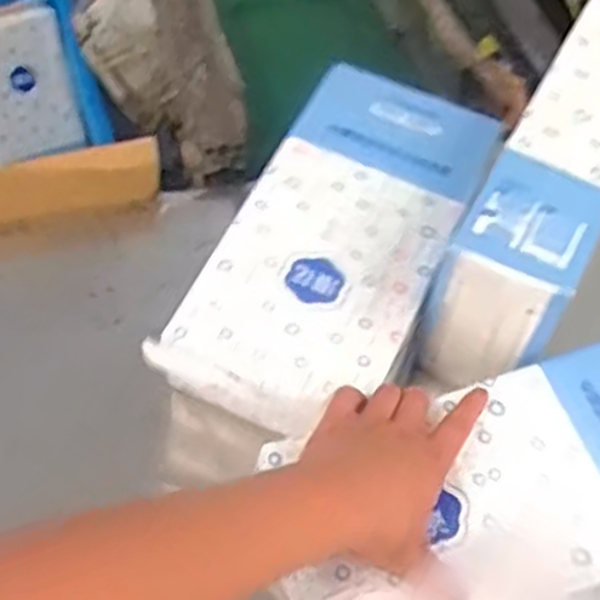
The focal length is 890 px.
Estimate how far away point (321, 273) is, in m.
0.67
